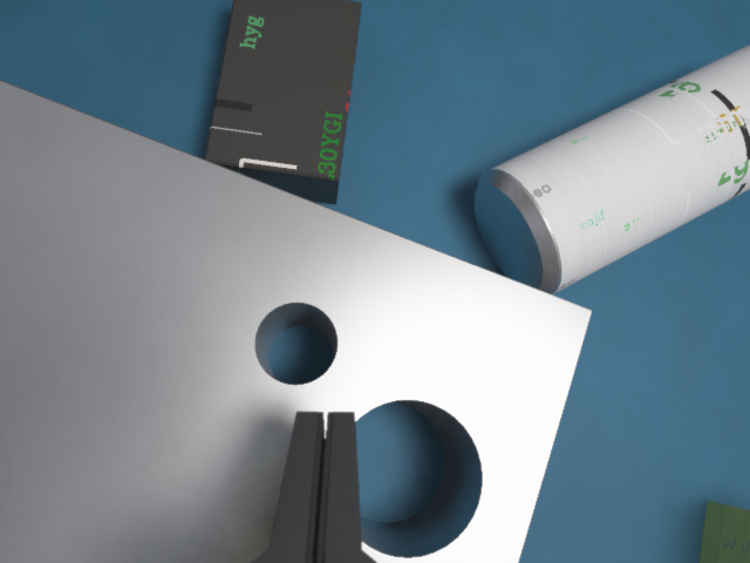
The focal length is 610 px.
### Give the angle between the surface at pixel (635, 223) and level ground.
Roughly 43°

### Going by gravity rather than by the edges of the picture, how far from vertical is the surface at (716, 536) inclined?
Roughly 0°

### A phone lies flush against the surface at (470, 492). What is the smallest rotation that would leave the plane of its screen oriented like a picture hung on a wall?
Roughly 0°

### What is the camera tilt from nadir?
Roughly 13°

